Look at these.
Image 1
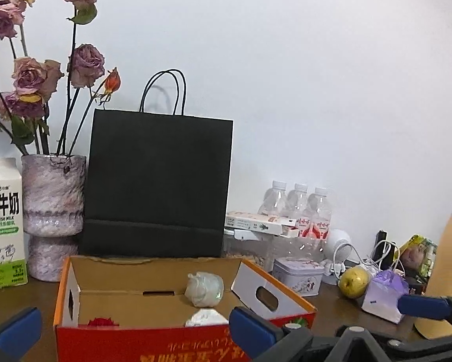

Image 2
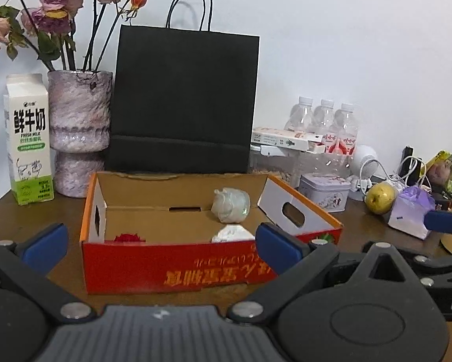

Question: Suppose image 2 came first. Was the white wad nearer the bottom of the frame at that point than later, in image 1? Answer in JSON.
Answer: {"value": "no"}

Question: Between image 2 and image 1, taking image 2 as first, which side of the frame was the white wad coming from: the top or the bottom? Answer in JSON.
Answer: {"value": "the top"}

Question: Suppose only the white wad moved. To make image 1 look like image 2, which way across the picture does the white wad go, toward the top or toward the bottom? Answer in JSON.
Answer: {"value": "toward the top"}

